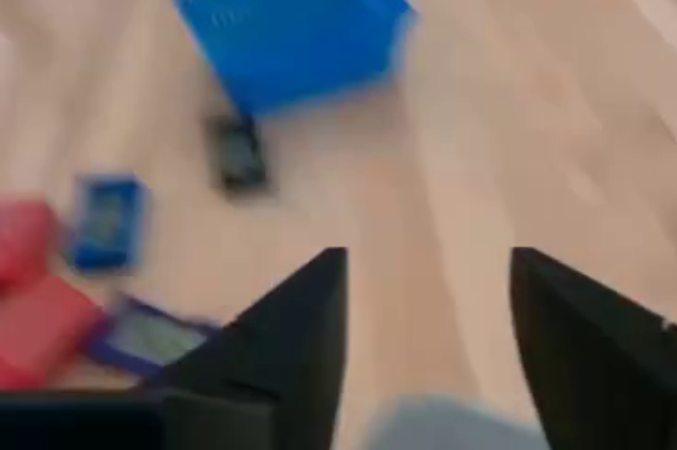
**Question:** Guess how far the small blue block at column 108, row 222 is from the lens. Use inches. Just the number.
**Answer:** 13.8

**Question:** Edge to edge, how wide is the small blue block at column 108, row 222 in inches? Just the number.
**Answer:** 1.5

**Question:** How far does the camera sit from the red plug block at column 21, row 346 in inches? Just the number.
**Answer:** 10.9

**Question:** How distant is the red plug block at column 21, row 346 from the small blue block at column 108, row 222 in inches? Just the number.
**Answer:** 3.6

